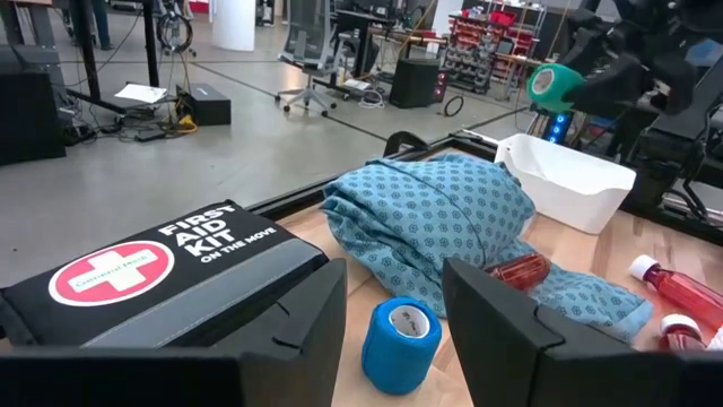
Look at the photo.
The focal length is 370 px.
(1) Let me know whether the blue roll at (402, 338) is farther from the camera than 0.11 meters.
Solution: Yes
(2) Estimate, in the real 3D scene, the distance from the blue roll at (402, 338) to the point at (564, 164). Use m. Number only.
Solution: 0.558
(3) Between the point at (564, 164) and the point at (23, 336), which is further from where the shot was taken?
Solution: point at (564, 164)
